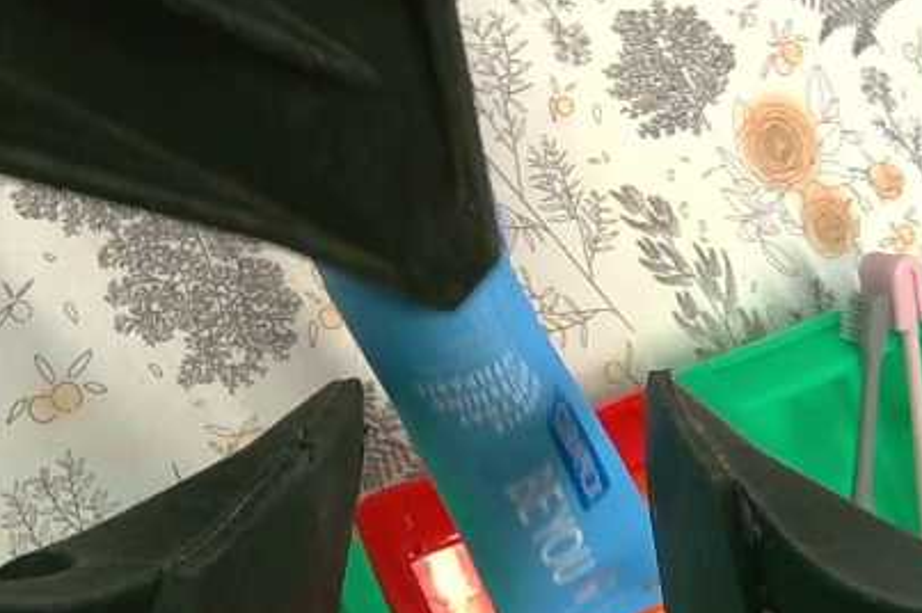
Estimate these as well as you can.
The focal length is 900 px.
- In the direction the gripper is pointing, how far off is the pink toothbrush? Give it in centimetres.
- 13.5 cm
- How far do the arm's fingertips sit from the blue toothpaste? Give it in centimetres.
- 1.9 cm
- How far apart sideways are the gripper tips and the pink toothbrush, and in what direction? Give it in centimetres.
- 14.0 cm to the right
